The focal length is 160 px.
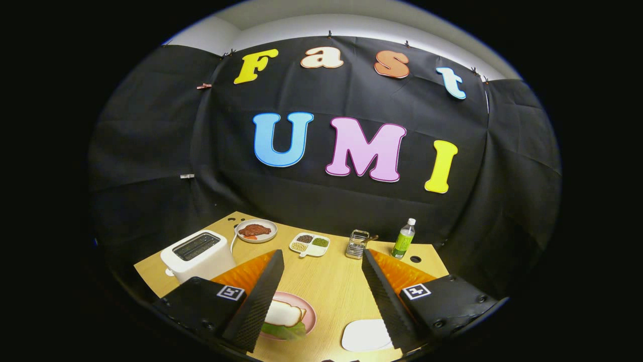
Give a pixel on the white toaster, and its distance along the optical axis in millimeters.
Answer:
[197, 254], 285 millimeters

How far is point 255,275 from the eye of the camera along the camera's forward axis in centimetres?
9.6

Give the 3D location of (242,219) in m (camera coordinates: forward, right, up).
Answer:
(0.795, -0.450, -0.200)

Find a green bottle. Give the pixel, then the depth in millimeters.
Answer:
(404,239), 547 millimeters

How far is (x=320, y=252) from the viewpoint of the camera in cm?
60.7

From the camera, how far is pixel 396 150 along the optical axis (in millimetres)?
667

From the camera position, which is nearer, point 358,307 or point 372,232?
point 358,307

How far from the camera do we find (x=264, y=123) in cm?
73.6

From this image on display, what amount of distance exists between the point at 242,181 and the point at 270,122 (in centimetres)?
39.8

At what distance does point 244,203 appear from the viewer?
0.894 m

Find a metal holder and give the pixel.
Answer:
(357, 244)

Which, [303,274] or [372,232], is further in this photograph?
[372,232]

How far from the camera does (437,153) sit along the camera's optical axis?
2.081 ft

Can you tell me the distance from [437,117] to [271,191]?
0.943 meters

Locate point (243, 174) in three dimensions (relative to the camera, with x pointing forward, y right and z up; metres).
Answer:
(0.836, -0.462, 0.083)

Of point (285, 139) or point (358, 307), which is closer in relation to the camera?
point (358, 307)

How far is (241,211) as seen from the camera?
0.914 meters

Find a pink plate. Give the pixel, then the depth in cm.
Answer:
(310,309), 31.7 cm

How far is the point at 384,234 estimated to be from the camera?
2.570 feet

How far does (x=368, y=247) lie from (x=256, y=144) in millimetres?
793

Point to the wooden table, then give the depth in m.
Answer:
[328,287], 0.433 m

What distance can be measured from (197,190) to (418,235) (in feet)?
4.608

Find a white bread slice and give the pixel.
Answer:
[284,312]
